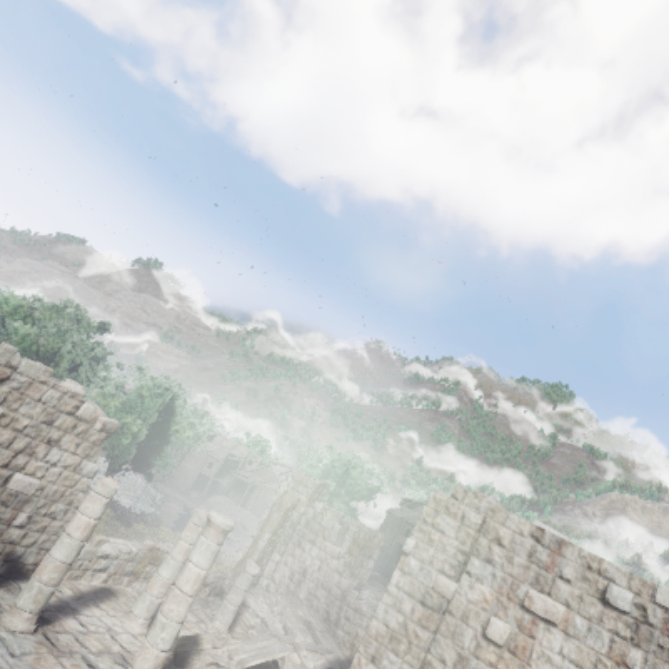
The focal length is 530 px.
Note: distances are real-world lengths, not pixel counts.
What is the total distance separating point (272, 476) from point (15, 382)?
6889 centimetres

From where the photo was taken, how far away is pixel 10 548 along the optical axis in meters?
14.5

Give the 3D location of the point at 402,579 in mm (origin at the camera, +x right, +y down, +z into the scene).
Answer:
(1541, 5265, 11477)

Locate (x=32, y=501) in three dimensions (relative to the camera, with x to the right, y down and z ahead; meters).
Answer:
(-7.59, 4.28, 14.61)

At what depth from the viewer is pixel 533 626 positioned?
33.9ft

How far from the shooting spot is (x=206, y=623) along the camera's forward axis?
18375 millimetres

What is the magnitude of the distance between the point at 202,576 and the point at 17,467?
20.5 feet

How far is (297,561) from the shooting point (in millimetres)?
23296

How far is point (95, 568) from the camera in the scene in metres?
16.9

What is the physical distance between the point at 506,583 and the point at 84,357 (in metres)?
32.7

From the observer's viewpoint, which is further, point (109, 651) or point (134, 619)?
point (134, 619)

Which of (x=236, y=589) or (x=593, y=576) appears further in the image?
(x=236, y=589)

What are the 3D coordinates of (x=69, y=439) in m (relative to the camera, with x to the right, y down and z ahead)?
(-6.86, 2.78, 14.90)

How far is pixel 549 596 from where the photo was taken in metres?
10.4

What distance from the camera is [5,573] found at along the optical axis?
14.6m

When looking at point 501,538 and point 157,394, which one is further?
point 157,394

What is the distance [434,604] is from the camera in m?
11.0

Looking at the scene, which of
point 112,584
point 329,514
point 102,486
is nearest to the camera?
point 102,486

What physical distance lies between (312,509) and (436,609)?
1370cm

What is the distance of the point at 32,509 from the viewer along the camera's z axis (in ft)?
48.1

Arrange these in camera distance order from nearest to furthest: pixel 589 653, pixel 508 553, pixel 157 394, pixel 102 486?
pixel 589 653, pixel 508 553, pixel 102 486, pixel 157 394

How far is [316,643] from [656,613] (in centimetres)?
1386

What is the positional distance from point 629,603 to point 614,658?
999 millimetres
